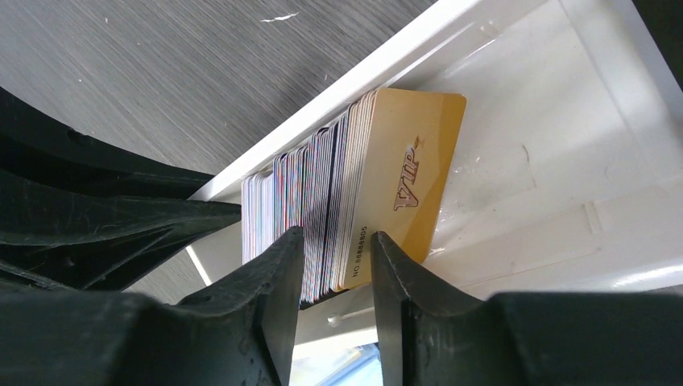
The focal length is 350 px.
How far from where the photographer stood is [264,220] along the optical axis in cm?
16.0

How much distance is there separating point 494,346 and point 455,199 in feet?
0.471

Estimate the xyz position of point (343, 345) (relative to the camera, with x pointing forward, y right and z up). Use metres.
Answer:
(0.165, 0.000, -0.072)

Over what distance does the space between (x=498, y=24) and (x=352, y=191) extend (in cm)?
8.7

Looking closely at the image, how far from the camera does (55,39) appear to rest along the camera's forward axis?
0.294m

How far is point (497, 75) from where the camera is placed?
14.6 centimetres

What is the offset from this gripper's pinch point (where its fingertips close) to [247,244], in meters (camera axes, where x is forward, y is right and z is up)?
(0.021, -0.044, -0.008)

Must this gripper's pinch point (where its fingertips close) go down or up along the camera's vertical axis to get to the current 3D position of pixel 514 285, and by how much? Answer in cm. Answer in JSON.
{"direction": "down", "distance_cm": 2.3}

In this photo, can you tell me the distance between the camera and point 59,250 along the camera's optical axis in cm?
13.4

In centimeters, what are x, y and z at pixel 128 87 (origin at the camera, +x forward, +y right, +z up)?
(27.0, -16.8, 8.4)

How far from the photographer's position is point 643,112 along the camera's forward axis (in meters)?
0.130

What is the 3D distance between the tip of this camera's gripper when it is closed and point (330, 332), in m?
0.052

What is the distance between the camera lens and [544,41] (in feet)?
0.444

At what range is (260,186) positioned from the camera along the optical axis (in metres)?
0.156

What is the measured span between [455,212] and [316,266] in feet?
0.244

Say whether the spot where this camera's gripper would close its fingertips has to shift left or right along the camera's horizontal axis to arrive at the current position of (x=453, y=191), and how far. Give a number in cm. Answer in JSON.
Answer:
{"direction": "right", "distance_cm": 5.7}

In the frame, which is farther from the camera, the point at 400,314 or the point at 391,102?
the point at 391,102

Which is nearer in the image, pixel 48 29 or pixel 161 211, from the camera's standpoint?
pixel 161 211

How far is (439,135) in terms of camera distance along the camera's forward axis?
14.2cm

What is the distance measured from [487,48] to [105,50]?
0.279 m

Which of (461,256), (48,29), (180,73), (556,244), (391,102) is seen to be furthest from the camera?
(48,29)

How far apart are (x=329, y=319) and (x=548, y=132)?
13.1cm

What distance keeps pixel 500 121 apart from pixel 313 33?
0.344ft

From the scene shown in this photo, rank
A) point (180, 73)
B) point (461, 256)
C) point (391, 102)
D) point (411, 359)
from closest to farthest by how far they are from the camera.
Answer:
point (411, 359), point (391, 102), point (461, 256), point (180, 73)

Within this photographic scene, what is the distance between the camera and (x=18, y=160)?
0.116 metres

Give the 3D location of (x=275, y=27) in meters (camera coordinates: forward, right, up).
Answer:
(0.193, -0.038, 0.093)

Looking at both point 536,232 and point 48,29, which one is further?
point 48,29
